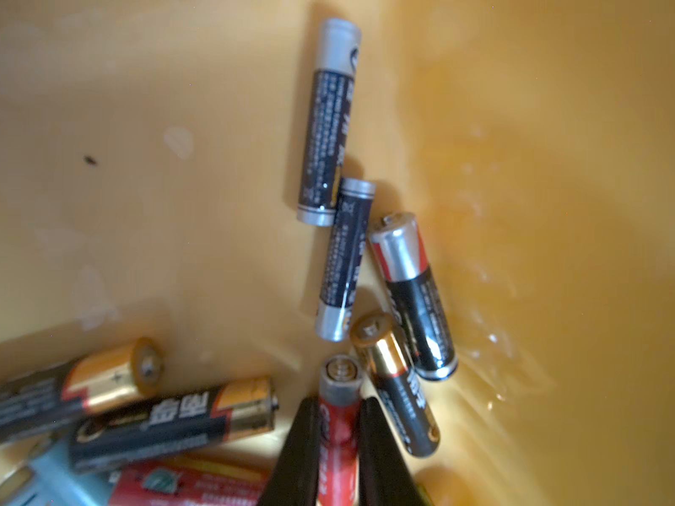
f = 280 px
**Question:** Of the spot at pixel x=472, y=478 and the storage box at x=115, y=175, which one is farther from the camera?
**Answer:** spot at pixel x=472, y=478

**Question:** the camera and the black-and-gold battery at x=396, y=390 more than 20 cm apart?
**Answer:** no

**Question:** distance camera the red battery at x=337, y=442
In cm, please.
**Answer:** 8.0

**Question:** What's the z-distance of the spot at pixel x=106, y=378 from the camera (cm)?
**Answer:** 7.1

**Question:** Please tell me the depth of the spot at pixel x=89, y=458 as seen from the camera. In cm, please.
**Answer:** 7.4

